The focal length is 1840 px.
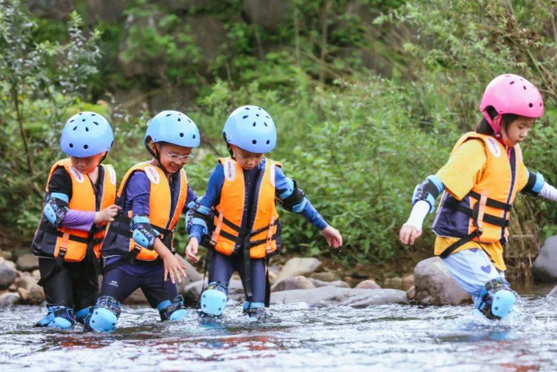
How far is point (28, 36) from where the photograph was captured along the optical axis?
20.7 meters

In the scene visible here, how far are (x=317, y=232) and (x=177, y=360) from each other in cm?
1047

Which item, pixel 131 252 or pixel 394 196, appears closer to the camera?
pixel 131 252

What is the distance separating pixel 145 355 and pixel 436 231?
2093mm

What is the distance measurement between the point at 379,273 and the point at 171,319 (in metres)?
6.77

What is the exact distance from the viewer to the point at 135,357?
1020 centimetres

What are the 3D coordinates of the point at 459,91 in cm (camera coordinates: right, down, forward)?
(193, -101, 1961)

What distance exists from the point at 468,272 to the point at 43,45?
33.4ft

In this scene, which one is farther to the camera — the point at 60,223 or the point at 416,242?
the point at 416,242

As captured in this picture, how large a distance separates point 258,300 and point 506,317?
7.22 feet

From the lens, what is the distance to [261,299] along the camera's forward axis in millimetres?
13057

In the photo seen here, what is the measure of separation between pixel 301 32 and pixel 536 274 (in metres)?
17.6

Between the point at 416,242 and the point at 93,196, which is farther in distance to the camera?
the point at 416,242

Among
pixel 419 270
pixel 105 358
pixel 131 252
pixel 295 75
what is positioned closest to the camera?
pixel 105 358

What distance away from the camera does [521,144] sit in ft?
58.5

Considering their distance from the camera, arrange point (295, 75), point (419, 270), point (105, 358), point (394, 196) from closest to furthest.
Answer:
point (105, 358)
point (419, 270)
point (394, 196)
point (295, 75)

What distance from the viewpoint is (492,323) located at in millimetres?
11731

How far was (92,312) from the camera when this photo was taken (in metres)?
12.5

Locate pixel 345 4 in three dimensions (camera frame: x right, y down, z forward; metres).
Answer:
(1.24, -3.38, 34.27)

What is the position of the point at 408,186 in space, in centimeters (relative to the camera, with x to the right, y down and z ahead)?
(135, 1, 1900)

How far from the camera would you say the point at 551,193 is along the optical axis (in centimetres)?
1212

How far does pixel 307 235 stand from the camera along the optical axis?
66.0 feet

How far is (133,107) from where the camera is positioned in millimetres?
33368
